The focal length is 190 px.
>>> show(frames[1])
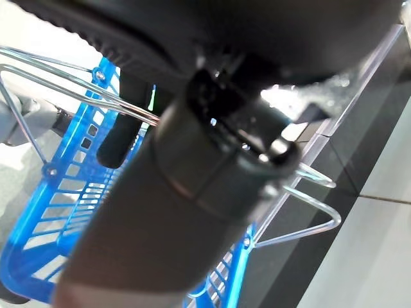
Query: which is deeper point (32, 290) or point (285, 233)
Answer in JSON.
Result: {"estimate": "point (285, 233)"}
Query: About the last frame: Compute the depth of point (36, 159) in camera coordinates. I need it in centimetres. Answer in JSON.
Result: {"estimate_cm": 41}
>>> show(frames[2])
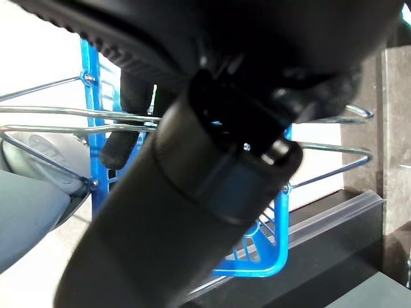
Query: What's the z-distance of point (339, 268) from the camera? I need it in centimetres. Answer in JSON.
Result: {"estimate_cm": 58}
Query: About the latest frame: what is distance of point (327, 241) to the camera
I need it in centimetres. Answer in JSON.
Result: {"estimate_cm": 55}
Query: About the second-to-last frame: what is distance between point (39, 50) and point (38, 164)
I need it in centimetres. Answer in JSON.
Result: {"estimate_cm": 27}
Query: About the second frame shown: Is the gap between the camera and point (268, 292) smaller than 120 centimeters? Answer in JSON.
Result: {"estimate": true}
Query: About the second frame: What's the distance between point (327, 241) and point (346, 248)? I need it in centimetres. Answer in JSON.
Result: {"estimate_cm": 9}
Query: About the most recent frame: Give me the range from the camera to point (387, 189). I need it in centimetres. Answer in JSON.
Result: {"estimate_cm": 59}
